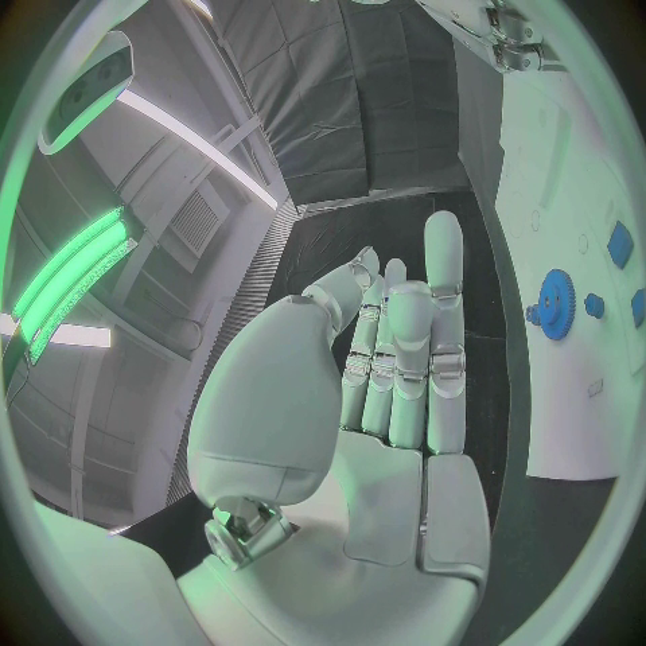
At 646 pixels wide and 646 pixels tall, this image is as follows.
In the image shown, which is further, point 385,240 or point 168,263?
point 168,263

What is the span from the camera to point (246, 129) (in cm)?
166.4

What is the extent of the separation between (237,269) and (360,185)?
1.314 meters

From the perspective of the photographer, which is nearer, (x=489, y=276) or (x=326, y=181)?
(x=489, y=276)

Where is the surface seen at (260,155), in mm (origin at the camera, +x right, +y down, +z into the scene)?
(-946, -1943, 2083)

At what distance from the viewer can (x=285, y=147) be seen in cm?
108.1

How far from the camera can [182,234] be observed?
55.25 inches

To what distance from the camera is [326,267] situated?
1.087 metres

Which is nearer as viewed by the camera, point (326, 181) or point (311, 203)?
point (326, 181)

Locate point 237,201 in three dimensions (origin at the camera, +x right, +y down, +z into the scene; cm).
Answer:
(-108.6, -120.9, 187.6)

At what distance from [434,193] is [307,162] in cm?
93.6

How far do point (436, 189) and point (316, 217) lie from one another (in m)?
0.946

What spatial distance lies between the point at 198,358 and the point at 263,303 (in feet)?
2.571

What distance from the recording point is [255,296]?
1.307m

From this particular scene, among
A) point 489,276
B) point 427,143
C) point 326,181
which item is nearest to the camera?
point 489,276

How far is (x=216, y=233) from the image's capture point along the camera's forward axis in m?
1.698

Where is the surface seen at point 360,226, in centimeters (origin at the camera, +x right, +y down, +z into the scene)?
(22.3, -52.2, 113.1)

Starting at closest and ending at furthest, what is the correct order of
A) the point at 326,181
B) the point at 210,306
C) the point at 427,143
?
the point at 427,143 < the point at 326,181 < the point at 210,306

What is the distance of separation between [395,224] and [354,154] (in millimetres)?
488

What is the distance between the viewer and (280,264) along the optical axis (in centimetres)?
129.9

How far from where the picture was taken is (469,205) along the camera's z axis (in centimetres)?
88.3

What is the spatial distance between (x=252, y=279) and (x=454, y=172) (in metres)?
1.709

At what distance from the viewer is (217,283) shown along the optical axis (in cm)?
158.6
